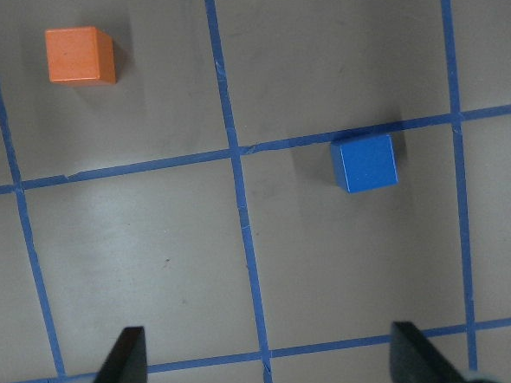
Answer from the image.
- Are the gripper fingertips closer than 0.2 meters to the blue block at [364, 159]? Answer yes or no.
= No.
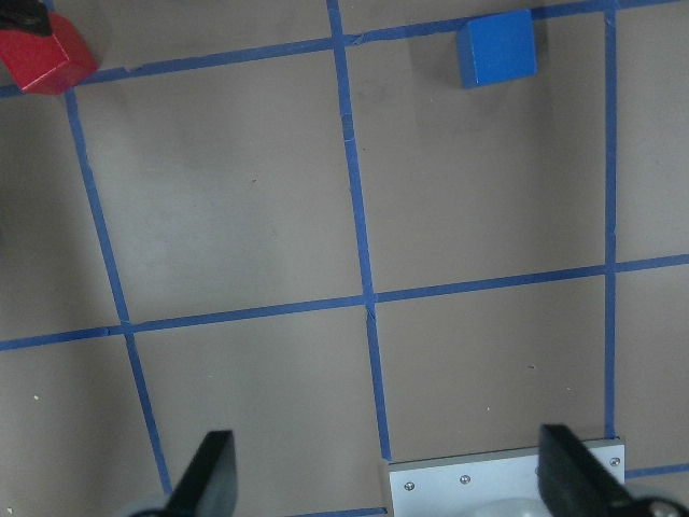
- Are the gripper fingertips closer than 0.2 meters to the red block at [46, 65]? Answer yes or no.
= No.
